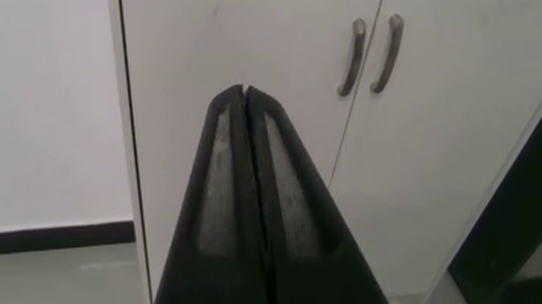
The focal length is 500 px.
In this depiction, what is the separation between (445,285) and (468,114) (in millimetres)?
646

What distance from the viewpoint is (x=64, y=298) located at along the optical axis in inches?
40.49

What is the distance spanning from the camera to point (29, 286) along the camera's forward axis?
40.62 inches

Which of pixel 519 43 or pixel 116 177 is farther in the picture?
pixel 116 177

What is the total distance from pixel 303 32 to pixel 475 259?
78.4 centimetres

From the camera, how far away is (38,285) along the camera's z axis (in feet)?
3.40

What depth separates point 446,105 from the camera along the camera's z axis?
2.085 ft

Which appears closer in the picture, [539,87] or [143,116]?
[143,116]

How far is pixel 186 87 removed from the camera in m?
0.51

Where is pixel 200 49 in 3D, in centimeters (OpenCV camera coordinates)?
(-6.9, -10.0, 47.8)

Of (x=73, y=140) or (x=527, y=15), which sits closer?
(x=527, y=15)

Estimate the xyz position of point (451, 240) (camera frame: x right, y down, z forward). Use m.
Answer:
(0.292, 0.145, 0.879)

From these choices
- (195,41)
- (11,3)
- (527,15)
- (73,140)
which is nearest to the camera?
(195,41)

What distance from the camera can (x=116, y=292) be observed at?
41.56 inches

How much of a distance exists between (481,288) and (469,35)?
0.70 meters

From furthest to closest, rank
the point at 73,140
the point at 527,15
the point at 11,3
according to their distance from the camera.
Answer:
the point at 73,140 > the point at 11,3 > the point at 527,15

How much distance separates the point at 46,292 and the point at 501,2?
978mm

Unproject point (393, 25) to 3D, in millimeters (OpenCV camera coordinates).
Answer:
(122, -129, 521)

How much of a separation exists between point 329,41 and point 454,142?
0.27 m

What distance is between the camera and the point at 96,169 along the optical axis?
96.5 cm

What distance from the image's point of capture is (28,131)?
2.816 feet

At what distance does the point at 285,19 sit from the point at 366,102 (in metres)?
0.17

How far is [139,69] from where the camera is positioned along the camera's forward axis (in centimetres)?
47.1
